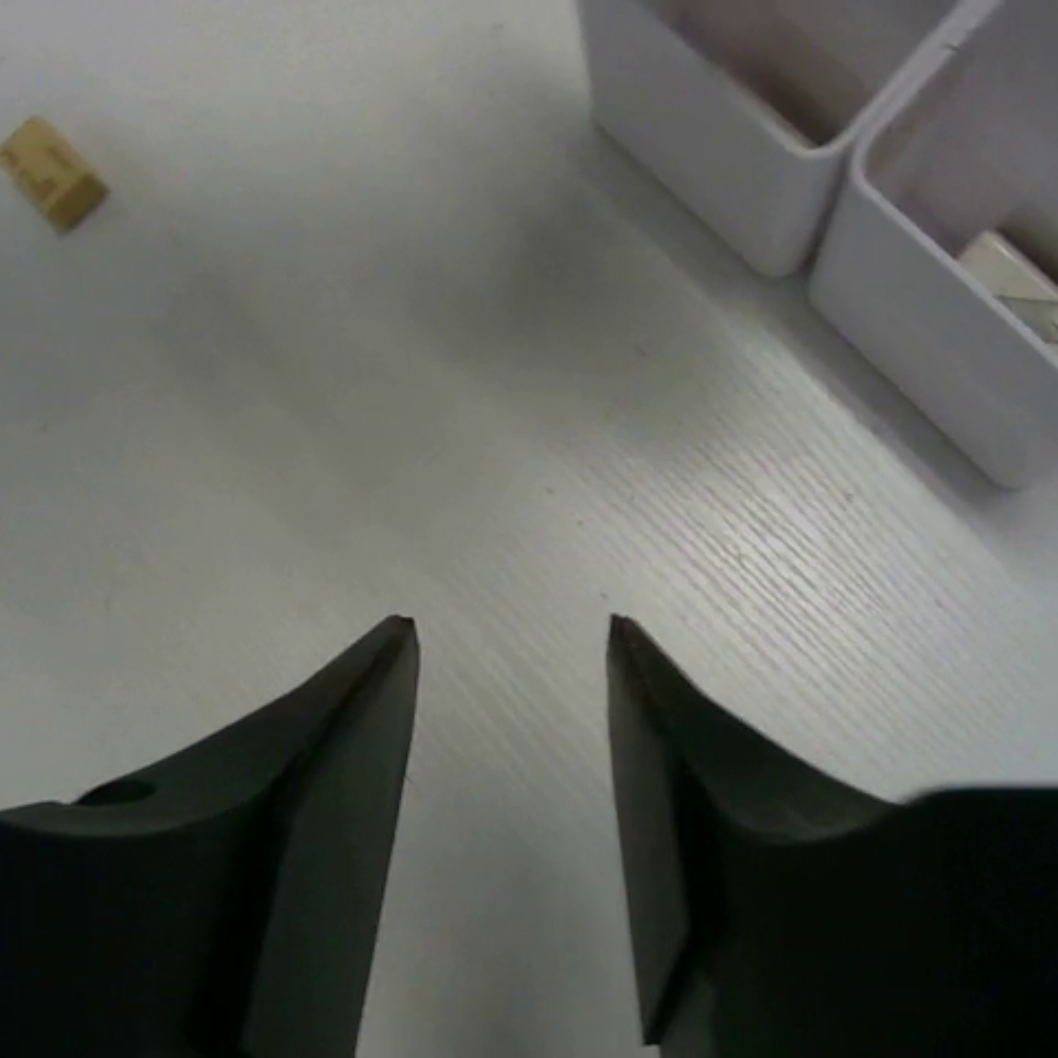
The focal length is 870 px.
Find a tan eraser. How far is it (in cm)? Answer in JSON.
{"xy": [40, 159], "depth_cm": 29.5}
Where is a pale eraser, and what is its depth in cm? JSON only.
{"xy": [995, 263], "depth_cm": 23.6}
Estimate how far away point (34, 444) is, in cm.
29.3
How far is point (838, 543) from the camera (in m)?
0.258
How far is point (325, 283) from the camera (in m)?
0.289
